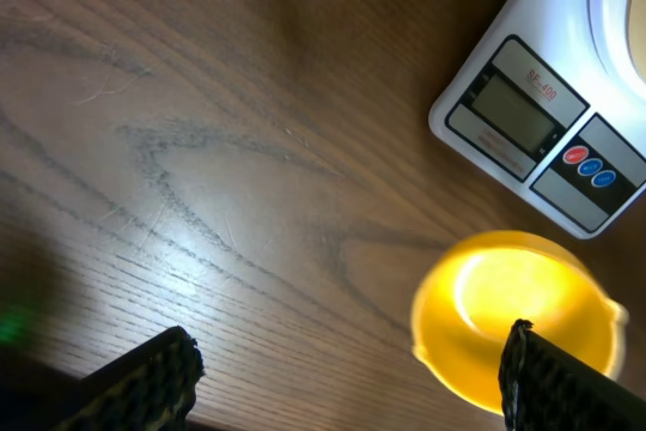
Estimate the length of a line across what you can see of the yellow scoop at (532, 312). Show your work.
True span ≈ 6.4 cm
Endpoints: (453, 392), (581, 264)
Span in pixels = sqrt((581 - 453)^2 + (392 - 264)^2) = 181 px
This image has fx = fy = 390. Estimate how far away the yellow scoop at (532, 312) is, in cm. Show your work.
Depth = focal length * true span / span in pixels = 390 * 6.4 / 181 = 13.8 cm
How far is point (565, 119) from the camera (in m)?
0.22
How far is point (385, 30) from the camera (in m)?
0.20
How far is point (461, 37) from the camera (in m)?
0.21
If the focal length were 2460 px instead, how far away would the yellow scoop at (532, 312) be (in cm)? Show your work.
Depth = focal length * true span / span in pixels = 2460 * 6.4 / 181 = 87.0 cm
